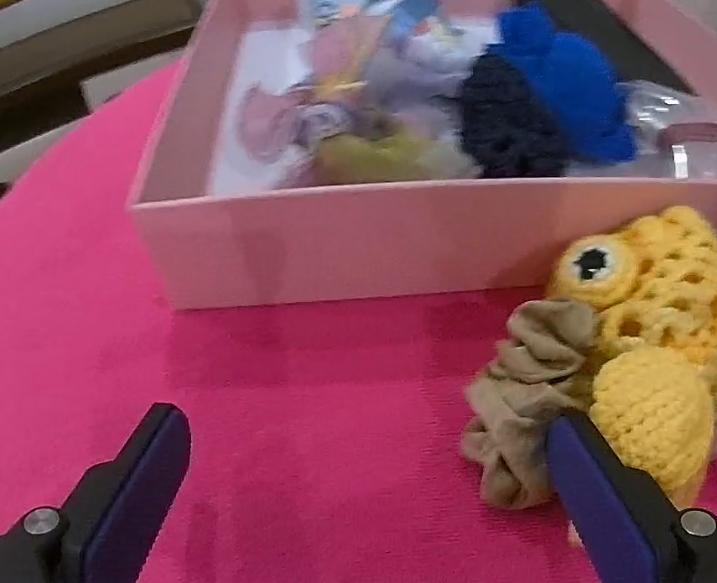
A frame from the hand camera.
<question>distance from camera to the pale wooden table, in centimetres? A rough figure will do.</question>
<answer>not in this picture</answer>
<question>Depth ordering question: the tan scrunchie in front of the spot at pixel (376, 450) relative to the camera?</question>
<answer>yep</answer>
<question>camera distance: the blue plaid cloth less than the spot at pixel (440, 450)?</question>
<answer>not in frame</answer>
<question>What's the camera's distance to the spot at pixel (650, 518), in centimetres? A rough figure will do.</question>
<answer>7</answer>
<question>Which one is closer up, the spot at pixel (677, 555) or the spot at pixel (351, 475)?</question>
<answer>spot at pixel (677, 555)</answer>
